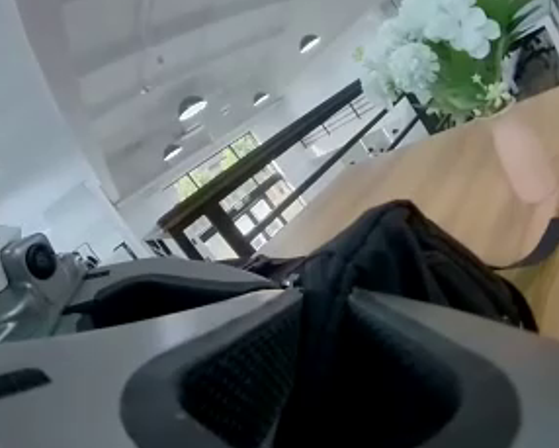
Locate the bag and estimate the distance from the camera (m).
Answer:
[430,255], 0.121 m

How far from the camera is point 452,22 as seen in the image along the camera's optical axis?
0.171m

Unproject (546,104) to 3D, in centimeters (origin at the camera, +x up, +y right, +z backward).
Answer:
(20.3, 51.1, -39.6)

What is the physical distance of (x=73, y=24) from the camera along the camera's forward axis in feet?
8.701

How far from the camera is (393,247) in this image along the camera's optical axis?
12.0 centimetres

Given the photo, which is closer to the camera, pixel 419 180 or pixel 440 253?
pixel 440 253

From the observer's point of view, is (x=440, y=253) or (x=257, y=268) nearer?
(x=440, y=253)

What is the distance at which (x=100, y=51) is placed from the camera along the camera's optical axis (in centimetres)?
341.2

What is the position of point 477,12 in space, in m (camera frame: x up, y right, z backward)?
(0.157, 0.152, -0.156)

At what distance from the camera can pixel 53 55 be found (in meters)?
1.316

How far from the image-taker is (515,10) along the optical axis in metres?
0.195

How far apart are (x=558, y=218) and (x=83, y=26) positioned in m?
4.379

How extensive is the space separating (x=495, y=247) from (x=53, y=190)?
5483 millimetres

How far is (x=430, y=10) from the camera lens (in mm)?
183

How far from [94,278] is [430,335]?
16.8cm

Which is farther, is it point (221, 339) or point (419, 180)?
point (419, 180)

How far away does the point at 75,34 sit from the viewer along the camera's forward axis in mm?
2812

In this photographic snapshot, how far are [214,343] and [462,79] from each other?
0.867 feet
